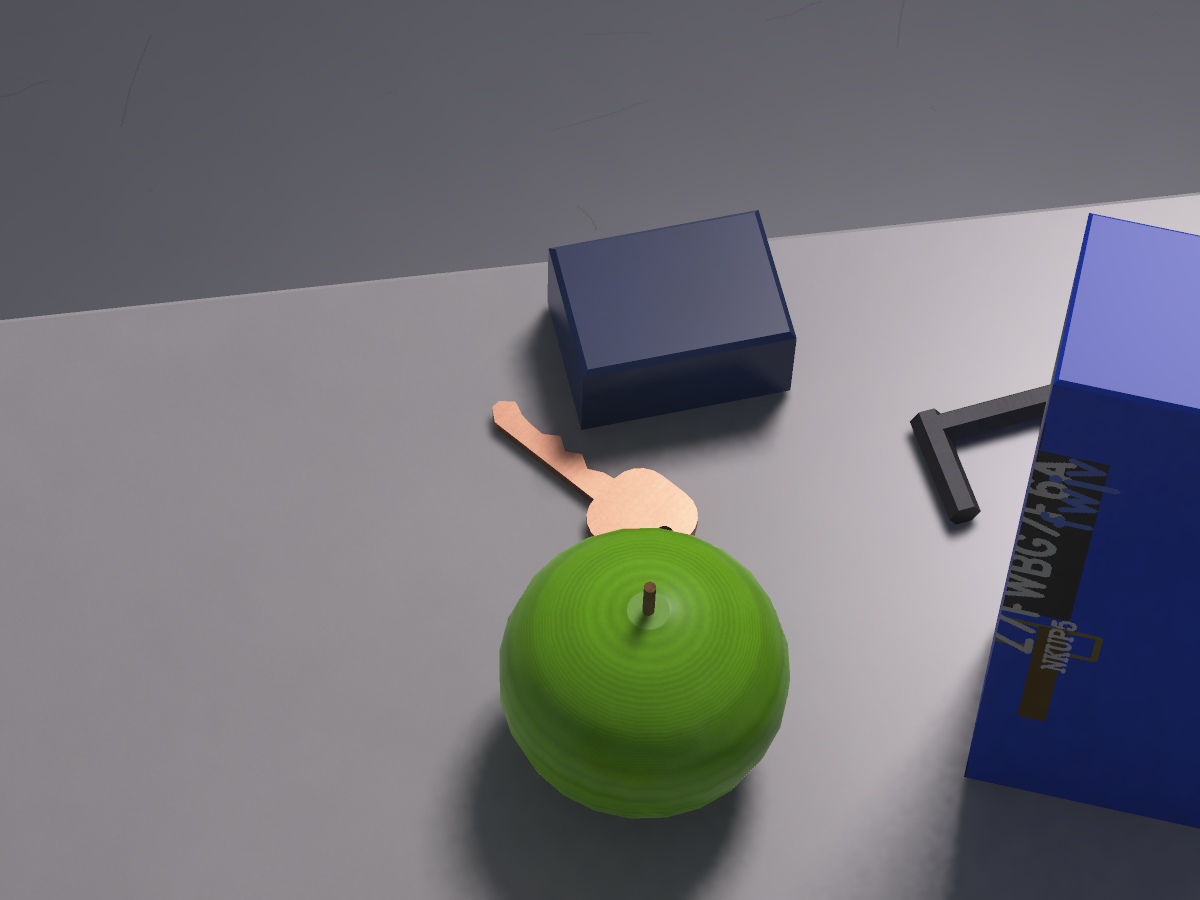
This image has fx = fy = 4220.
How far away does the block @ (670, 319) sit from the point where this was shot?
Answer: 0.932 metres.
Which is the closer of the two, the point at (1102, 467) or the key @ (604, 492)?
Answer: The point at (1102, 467).
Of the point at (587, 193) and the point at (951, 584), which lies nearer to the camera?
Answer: The point at (951, 584).
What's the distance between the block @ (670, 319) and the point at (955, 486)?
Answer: 0.073 metres.
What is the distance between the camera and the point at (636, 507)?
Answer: 0.933 metres.
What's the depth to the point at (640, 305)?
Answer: 0.934 metres.
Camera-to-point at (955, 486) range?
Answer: 0.934 metres.
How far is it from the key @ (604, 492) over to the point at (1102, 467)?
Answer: 0.178 metres.
